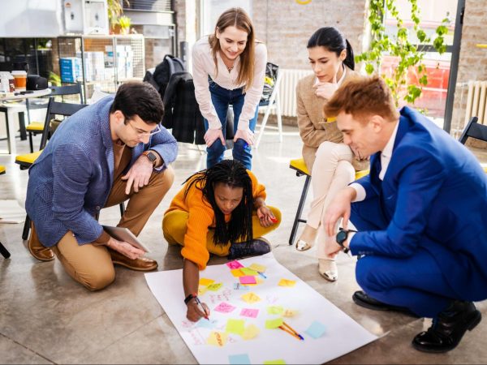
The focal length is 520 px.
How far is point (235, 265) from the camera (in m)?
2.477
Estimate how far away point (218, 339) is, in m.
1.854
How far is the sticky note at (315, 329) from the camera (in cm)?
192.5
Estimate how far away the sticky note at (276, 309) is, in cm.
206.2
